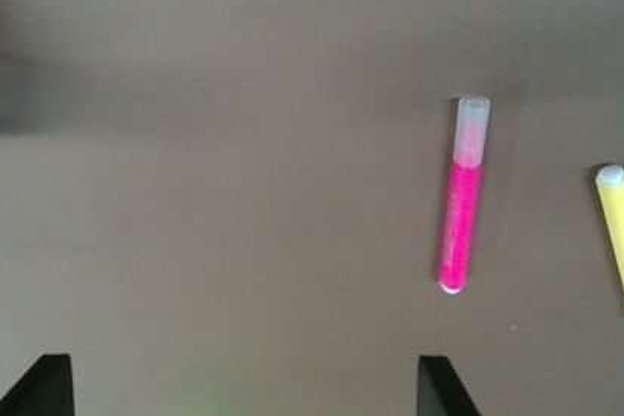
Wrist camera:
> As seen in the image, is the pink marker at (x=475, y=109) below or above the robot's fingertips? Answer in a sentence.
In the image, the pink marker at (x=475, y=109) is above the robot's fingertips.
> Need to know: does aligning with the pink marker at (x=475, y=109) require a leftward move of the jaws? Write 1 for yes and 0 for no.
0
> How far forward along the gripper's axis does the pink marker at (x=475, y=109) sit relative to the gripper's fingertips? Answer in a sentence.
In the pointing direction, the distance still to close between the jaws and the pink marker at (x=475, y=109) is 14.4 cm.
